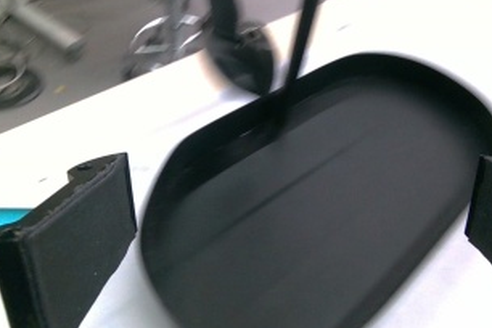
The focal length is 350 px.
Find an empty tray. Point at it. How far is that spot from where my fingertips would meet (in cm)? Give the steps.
Where the fingertips would meet: at (295, 172), depth ≈ 11.4 cm
Empty tray: at (327, 205), depth ≈ 24.5 cm
Ahead = object depth - fingertip depth = 24.5 - 11.4 = 13.1 cm
Right of the fingertips ≈ 3.4 cm
Down from the fingertips ≈ 3.1 cm
Straight-line distance = √(ahead² + right² + down²) = √(13.1² + 3.4² + 3.1²) = 13.9 cm
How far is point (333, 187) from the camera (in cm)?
25.6
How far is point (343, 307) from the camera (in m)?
0.202
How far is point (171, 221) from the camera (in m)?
0.225
